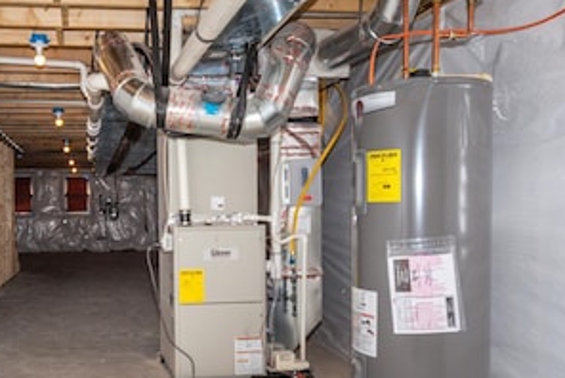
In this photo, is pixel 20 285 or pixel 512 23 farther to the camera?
pixel 20 285

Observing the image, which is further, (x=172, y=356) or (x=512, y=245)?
(x=172, y=356)

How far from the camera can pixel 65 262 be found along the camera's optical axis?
31.4ft

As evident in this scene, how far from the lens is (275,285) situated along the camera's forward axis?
352 centimetres

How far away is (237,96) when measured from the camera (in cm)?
287

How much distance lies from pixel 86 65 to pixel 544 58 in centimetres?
293

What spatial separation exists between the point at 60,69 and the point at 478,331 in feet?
11.4

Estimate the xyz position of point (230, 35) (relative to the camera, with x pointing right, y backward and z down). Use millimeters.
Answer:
(-264, -2613, -703)

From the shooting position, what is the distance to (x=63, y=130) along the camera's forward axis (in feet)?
21.8

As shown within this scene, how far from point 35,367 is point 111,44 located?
2.11 meters

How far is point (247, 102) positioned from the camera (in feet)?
9.47

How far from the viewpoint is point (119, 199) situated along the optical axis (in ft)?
38.9

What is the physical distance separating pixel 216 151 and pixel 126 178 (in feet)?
30.0

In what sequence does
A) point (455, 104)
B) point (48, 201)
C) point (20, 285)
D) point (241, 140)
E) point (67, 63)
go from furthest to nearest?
point (48, 201) → point (20, 285) → point (67, 63) → point (241, 140) → point (455, 104)

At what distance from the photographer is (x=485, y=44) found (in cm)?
269

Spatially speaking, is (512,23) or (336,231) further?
(336,231)

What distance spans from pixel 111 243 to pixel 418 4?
10245 millimetres

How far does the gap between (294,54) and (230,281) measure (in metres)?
1.30

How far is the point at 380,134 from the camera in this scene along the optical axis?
2244 mm

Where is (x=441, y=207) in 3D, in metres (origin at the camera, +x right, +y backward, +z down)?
(0.54, -2.16, 0.07)

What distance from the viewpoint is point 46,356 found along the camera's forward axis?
357 cm

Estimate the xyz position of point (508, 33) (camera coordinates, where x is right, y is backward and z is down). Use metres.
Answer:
(0.86, -2.55, -0.61)

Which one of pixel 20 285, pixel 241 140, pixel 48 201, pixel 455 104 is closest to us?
pixel 455 104
